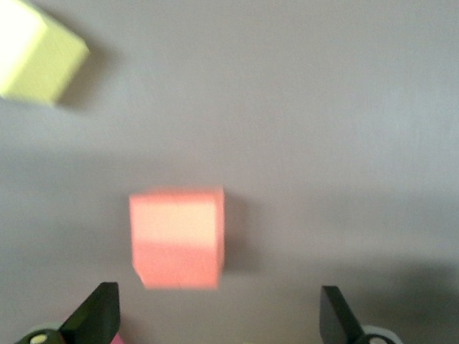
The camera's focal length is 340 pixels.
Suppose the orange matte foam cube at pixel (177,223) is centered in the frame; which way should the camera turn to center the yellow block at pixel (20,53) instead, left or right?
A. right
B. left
B. left
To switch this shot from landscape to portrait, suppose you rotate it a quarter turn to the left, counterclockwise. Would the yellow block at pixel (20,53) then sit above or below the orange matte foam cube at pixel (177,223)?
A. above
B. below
B. below
